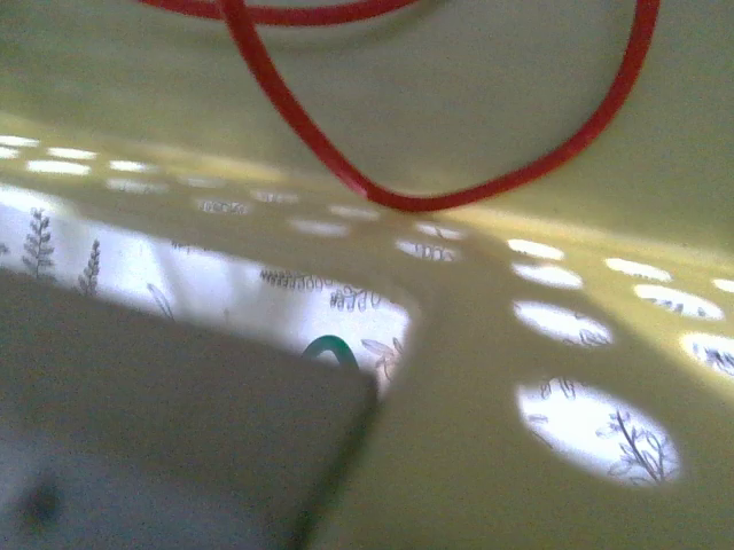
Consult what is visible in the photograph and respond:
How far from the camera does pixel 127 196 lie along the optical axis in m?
0.113

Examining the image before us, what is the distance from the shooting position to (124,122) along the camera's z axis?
0.106 meters

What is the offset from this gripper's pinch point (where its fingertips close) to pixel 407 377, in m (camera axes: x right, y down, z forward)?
(0.007, -0.012, 0.009)

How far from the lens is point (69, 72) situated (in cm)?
10.7

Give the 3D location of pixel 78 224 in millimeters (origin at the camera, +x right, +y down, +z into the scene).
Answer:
(-79, -14, 119)

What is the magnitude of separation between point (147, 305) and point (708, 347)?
12.9 cm

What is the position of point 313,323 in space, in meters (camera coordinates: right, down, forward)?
(-0.013, 0.012, 0.106)

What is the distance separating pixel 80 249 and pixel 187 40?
0.208ft

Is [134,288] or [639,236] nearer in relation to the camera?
[639,236]

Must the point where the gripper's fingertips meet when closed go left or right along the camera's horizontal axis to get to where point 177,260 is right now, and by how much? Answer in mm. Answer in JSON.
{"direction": "left", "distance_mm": 50}

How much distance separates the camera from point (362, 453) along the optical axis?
7.7 cm

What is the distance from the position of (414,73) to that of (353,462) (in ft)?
0.237

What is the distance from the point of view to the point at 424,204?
3.59 inches

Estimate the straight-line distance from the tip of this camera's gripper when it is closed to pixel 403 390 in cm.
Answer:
1.5

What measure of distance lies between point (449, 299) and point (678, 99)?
0.054m

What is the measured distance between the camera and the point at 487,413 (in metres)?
0.099

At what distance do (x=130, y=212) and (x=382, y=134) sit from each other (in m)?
0.069

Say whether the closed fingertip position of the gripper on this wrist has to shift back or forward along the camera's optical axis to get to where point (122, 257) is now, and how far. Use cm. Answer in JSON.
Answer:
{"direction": "forward", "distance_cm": 2.4}

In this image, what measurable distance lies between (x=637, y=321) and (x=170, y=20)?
11.7cm

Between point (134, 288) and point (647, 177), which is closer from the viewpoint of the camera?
point (647, 177)

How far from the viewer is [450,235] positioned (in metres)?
0.094

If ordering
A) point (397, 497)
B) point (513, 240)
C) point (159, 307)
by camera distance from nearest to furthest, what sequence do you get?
point (397, 497), point (513, 240), point (159, 307)

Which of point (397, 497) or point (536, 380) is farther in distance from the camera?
point (536, 380)

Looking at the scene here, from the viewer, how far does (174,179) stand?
0.109 m

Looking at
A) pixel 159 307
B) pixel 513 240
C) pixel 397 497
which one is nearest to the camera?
pixel 397 497

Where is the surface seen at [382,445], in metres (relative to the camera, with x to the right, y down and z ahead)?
(0.002, 0.030, 0.080)

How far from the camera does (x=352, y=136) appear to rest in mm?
92
